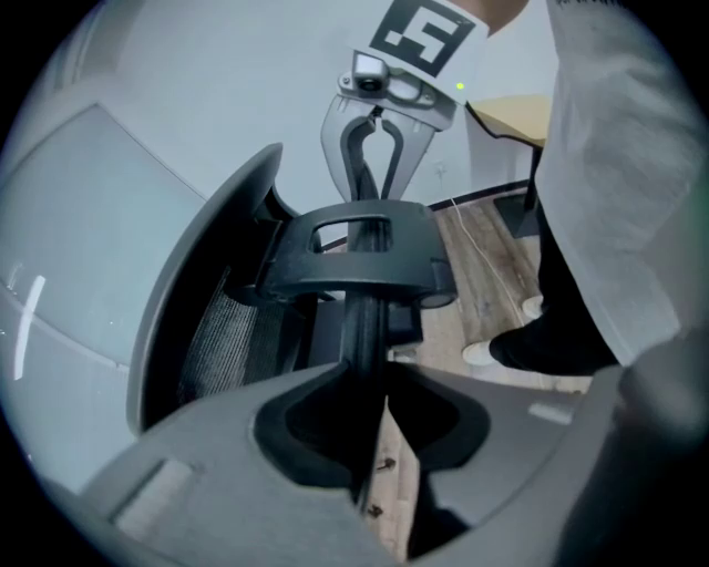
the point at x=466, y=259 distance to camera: 0.977 m
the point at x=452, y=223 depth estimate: 1.117 m
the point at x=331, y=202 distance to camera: 1.115 m
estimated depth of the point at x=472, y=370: 0.713 m
